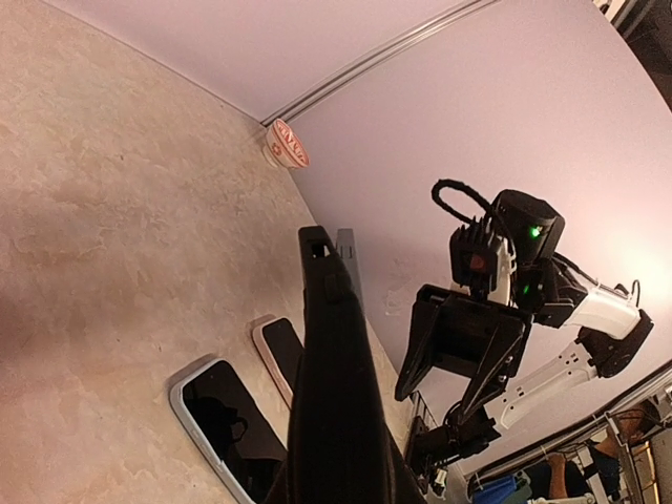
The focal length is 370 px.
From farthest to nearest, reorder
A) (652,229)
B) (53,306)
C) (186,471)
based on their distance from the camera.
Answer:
(652,229)
(186,471)
(53,306)

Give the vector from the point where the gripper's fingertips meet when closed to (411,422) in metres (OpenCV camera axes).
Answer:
(0.140, 0.275, 0.558)

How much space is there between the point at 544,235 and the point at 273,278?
328 mm

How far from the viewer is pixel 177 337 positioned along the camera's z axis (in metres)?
0.269

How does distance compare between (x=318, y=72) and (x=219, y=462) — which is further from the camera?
(x=318, y=72)

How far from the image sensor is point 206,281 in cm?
34.3

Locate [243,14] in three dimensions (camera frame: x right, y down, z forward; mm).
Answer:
(-155, -393, 512)

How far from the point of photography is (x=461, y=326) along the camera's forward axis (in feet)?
0.921

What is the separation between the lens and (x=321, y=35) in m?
0.668

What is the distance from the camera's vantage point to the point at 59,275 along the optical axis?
19.2 cm

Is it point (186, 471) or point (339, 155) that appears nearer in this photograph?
point (186, 471)

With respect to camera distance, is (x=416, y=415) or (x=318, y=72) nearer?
(x=416, y=415)

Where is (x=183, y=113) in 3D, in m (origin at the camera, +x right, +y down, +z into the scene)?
(-0.218, -0.196, 0.470)

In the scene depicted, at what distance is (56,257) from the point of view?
195 mm

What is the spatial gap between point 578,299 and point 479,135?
518mm

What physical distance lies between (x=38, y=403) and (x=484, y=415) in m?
0.628

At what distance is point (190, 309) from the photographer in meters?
0.301

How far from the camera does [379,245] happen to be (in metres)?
0.836

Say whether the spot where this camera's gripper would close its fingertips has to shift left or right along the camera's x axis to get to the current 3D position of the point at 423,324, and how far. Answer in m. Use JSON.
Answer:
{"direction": "right", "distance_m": 0.066}

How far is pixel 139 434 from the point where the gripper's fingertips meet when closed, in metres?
0.168

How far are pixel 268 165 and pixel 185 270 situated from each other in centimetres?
41.6

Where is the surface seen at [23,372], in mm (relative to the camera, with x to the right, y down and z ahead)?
(-166, 63, 140)

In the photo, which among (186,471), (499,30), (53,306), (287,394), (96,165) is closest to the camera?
(53,306)

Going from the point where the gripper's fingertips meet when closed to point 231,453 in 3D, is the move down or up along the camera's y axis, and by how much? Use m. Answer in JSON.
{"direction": "down", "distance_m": 0.094}

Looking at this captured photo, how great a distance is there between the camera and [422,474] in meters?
0.522

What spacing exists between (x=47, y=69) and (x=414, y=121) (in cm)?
73.5

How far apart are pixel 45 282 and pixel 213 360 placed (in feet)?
0.472
